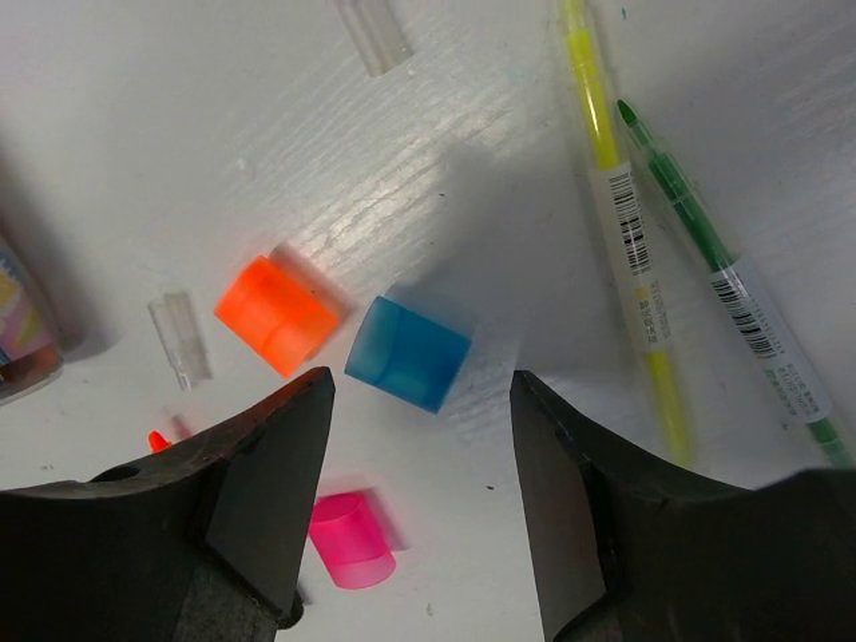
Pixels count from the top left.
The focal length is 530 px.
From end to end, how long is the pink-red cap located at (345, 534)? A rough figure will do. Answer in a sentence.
My estimate is 36 mm.
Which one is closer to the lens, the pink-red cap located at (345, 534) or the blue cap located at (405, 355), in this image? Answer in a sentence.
It looks like the blue cap is nearer.
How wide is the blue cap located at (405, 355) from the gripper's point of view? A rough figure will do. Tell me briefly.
Somewhere near 31 mm.
